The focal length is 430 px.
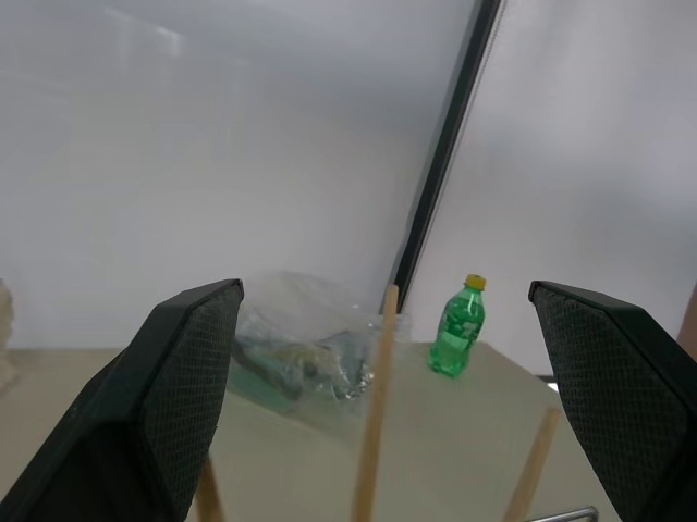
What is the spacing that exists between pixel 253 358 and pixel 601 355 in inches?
18.14

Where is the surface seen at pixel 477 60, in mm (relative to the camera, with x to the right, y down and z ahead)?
(225, -353, 746)

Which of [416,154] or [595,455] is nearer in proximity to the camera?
[595,455]

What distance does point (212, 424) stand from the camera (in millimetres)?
82

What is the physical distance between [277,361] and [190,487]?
43.6cm

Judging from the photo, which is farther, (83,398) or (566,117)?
(566,117)

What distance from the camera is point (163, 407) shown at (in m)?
0.063

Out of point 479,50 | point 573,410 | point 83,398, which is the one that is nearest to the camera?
point 83,398

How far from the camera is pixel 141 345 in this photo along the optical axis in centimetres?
6.8

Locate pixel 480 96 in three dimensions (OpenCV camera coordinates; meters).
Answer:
(0.238, -0.300, 0.771)

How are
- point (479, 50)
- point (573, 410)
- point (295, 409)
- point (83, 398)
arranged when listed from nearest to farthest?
1. point (83, 398)
2. point (573, 410)
3. point (295, 409)
4. point (479, 50)

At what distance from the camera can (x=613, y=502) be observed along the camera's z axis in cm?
7.2

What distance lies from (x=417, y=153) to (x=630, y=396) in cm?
73.6

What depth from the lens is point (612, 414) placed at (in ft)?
0.239

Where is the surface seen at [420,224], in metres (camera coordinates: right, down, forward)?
(0.134, -0.070, 0.796)

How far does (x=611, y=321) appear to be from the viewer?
7.4 centimetres

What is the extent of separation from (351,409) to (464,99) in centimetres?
56.5

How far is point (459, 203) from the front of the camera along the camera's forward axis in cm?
81.3

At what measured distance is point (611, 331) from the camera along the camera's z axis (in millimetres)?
74

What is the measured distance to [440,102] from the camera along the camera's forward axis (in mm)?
758

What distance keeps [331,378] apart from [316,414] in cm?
4.5

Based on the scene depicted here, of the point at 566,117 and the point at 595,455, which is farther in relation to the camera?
the point at 566,117

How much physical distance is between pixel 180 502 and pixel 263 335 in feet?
1.566
